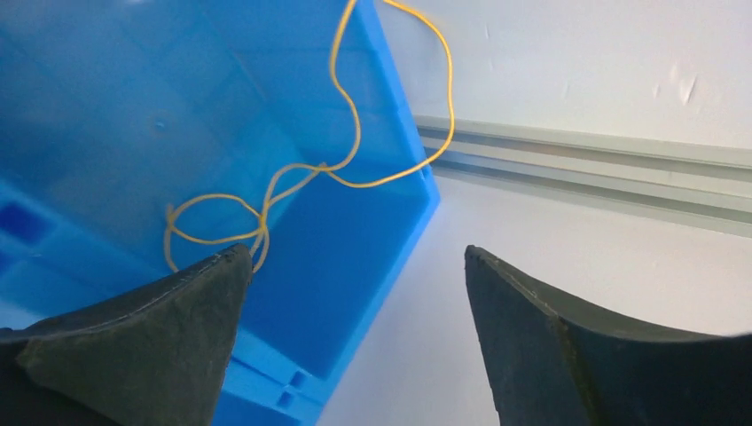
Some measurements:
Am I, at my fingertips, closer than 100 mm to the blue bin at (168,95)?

No

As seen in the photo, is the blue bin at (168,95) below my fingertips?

No

